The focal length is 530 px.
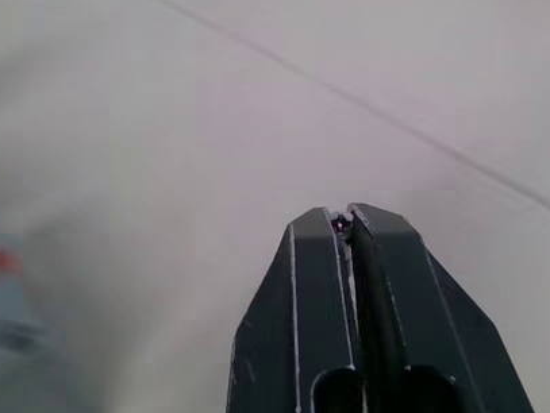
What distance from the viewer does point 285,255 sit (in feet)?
0.249

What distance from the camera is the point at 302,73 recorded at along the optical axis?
1.014 ft

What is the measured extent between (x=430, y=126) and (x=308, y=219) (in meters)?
0.197

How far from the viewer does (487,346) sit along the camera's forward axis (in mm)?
65

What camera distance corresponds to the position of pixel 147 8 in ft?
1.236

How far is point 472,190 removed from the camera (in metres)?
0.230

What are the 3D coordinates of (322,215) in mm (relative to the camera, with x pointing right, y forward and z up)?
(8, 88, -1)

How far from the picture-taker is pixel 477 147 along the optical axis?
249mm

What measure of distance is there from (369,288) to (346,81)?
24.3cm

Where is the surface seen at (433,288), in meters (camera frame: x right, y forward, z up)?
(0.020, 0.069, -0.011)

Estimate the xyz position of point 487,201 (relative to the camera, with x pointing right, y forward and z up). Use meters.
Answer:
(0.090, 0.224, 0.002)

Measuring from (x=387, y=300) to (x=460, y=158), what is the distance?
19.5 cm

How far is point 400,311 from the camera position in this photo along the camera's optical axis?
65 millimetres

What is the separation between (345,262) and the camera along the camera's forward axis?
0.245ft

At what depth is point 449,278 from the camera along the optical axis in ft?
0.237
